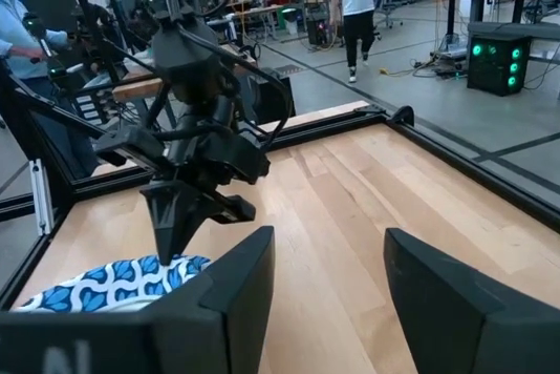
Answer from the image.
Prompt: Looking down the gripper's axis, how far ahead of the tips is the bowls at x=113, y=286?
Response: 206 millimetres

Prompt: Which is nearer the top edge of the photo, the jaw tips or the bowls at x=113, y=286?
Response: the jaw tips

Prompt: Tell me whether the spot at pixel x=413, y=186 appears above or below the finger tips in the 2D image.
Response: above

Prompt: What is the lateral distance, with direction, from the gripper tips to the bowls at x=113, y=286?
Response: 213 millimetres to the left

